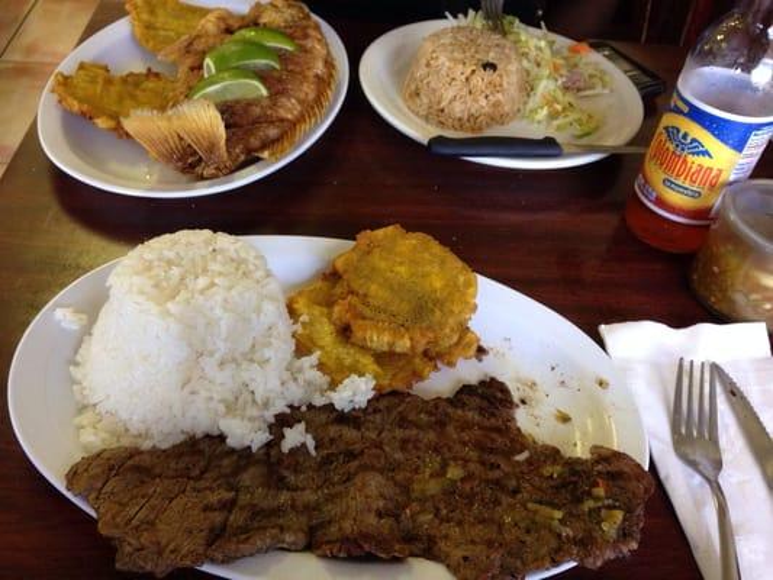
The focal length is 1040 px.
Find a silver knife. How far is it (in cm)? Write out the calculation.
Position in the image: (519, 147)
Edge pixels: (427, 144), (644, 150)
Size in the image = √((644 − 427)² + (150 − 144)²) = 217 px
Physical size ≈ 15.8 cm
Distance = focal length × physical size / size in the image = 1040 × 15.8 / 217 = 75.7 cm
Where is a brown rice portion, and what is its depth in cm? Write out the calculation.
Position in the image: (464, 80)
Edge pixels: (405, 81), (522, 79)
Size in the image = √((522 − 405)² + (81 − 79)²) = 117 px
Physical size ≈ 9.3 cm
Distance = focal length × physical size / size in the image = 1040 × 9.3 / 117 = 82.7 cm
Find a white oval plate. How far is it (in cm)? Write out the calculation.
Position in the image: (401, 118)
Edge pixels: (360, 74), (635, 129)
Size in the image = √((635 − 360)² + (129 − 74)²) = 280 px
Physical size ≈ 22.7 cm
Distance = focal length × physical size / size in the image = 1040 × 22.7 / 280 = 84.3 cm
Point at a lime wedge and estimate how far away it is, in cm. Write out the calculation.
Position in the image: (229, 86)
Edge pixels: (190, 90), (264, 84)
Size in the image = √((264 − 190)² + (90 − 84)²) = 74 px
Physical size ≈ 5.5 cm
Distance = focal length × physical size / size in the image = 1040 × 5.5 / 74 = 77.3 cm
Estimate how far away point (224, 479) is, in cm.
57.0
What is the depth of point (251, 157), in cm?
76.4
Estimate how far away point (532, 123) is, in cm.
84.7
